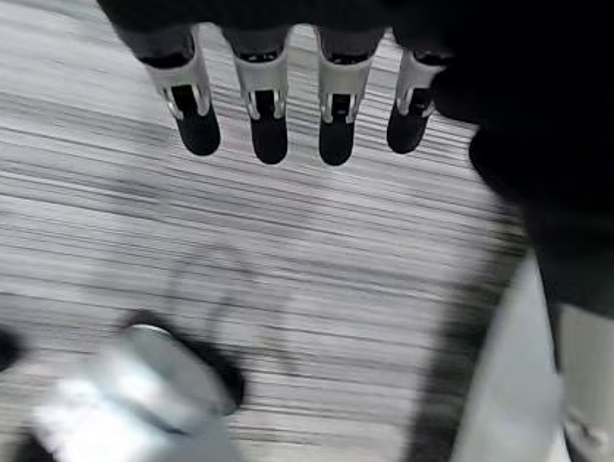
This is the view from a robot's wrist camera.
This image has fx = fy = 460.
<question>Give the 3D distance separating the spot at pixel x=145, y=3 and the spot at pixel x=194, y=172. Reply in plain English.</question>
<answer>Straight line: 49.0 cm.</answer>
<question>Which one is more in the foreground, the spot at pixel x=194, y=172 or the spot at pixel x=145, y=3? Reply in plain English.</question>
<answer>The spot at pixel x=145, y=3 sits closer.</answer>
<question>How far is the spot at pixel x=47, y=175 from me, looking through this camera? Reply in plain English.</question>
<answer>53.3 cm.</answer>
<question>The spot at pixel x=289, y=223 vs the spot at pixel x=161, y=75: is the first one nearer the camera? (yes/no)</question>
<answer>no</answer>
